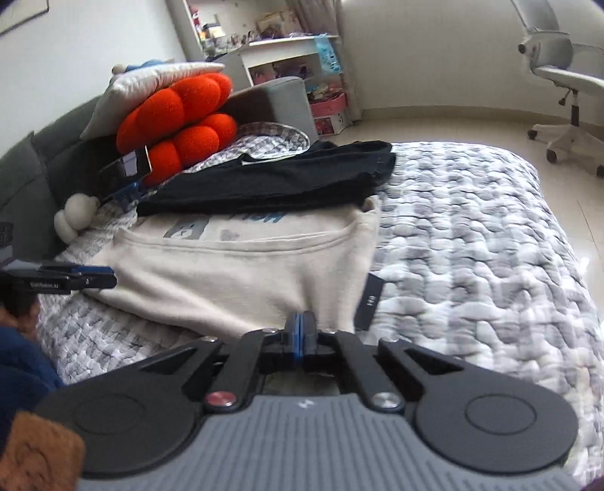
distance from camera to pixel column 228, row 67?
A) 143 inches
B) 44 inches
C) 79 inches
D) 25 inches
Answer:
B
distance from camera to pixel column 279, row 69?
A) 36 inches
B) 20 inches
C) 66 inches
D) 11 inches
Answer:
C
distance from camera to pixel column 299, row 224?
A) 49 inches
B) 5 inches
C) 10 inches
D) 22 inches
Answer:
C
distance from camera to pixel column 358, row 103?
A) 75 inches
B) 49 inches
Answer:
A
